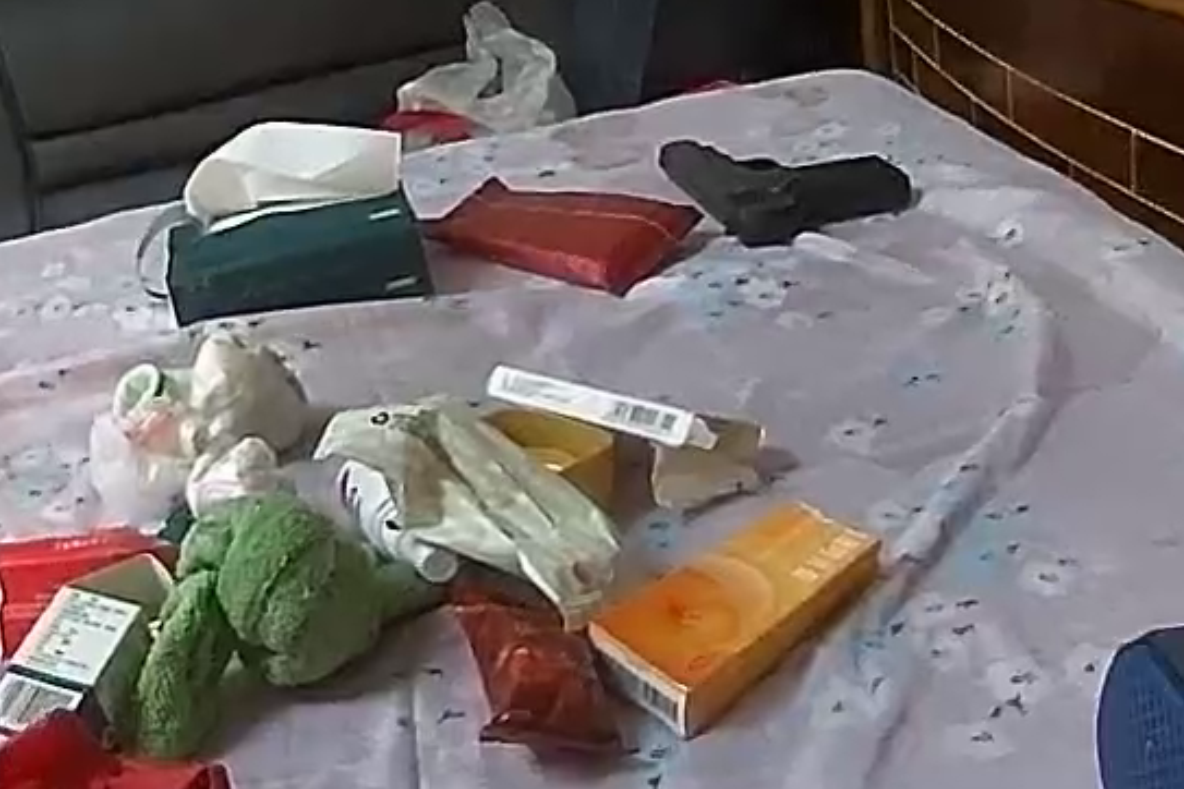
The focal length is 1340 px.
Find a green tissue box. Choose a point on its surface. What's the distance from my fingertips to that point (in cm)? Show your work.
Where the fingertips would meet: pixel (560, 616), depth ≈ 12.9 cm
Green tissue box: pixel (286, 258), depth ≈ 73.1 cm
Forward = object depth - fingertip depth = 73.1 - 12.9 = 60.2 cm
Right of the fingertips ≈ -14.6 cm
Down from the fingertips ≈ -3.0 cm
Distance = sqrt(forward^2 + right^2 + down^2) = sqrt(60.2^2 + (-14.6)^2 + (-3.0)^2) = 62.0 cm
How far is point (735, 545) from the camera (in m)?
0.463
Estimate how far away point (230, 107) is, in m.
1.743
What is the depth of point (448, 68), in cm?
169.8
